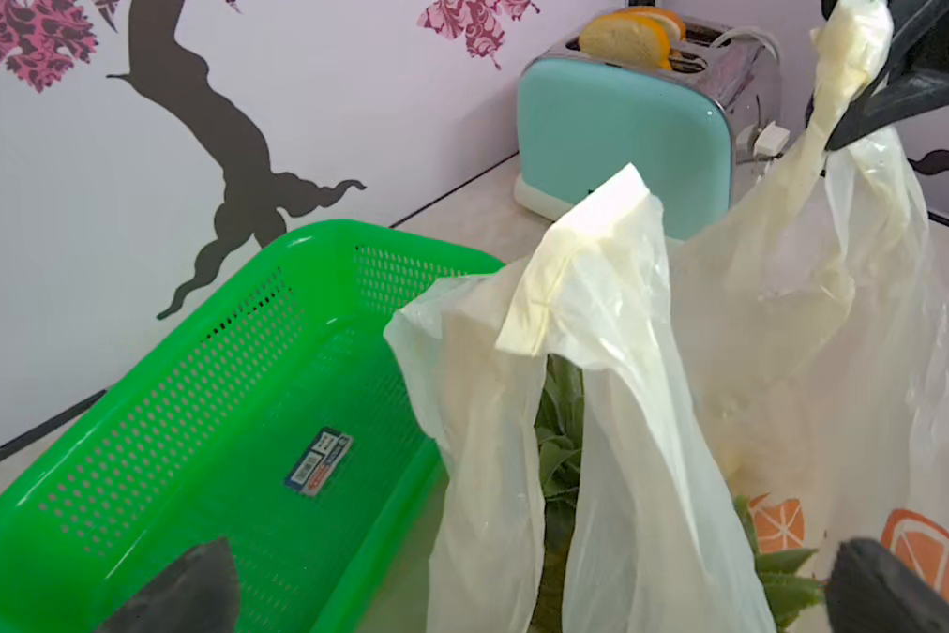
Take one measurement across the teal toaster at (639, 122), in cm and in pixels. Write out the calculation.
Actual size ≈ 24.5 cm
Edge pixels: (518, 104), (755, 141)
Size in pixels = √((755 - 518)² + (141 - 104)²) = 240 px
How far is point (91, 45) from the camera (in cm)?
52.9
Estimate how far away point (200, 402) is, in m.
0.526
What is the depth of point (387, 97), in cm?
74.5
